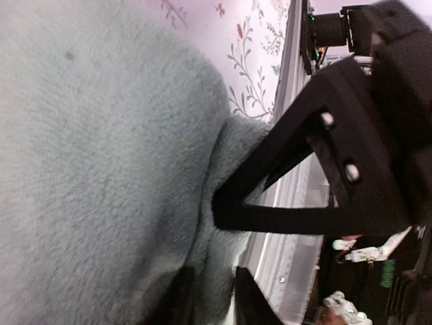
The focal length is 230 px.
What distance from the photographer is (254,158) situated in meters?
0.091

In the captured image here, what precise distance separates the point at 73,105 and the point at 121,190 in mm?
28

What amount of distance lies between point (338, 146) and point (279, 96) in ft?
0.521

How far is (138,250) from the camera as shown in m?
0.069

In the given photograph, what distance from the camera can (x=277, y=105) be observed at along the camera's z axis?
207mm

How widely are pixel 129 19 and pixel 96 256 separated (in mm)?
73

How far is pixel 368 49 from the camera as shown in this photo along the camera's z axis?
281mm

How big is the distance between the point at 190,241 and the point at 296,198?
215 mm

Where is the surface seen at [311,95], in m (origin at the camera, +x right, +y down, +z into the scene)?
(0.033, -0.023, 0.073)

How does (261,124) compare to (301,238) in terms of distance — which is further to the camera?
(301,238)

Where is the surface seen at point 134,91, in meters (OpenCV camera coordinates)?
(-0.024, -0.021, 0.065)

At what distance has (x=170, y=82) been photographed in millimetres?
75

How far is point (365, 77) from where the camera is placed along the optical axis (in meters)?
0.063

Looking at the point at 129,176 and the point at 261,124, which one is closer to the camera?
the point at 129,176

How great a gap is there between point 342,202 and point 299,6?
0.342 metres

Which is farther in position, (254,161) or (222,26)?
(222,26)

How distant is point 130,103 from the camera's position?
2.52 inches

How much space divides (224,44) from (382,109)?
99mm

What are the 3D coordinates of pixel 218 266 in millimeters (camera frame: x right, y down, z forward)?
(1, 43, 91)

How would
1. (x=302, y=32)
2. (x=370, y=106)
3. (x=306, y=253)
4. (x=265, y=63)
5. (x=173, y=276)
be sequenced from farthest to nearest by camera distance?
(x=306, y=253) > (x=302, y=32) > (x=265, y=63) > (x=173, y=276) > (x=370, y=106)

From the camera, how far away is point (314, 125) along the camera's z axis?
0.078 m

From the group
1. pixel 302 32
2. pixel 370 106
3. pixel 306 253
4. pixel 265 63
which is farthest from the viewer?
pixel 306 253

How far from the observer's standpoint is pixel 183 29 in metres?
0.097
